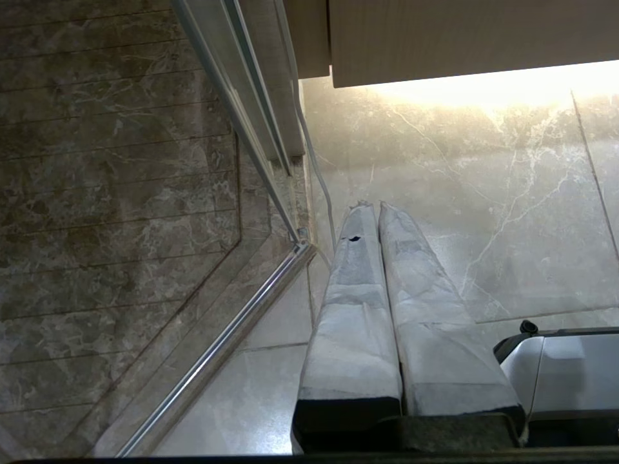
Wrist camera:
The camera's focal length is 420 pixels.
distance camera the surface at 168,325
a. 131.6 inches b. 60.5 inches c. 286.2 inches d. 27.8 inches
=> d
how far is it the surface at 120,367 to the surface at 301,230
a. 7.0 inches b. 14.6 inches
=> b
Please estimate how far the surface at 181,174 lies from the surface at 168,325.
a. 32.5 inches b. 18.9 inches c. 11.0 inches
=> c
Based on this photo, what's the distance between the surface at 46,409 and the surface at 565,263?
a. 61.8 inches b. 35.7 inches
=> b
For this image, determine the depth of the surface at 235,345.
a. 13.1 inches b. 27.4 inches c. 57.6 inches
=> b
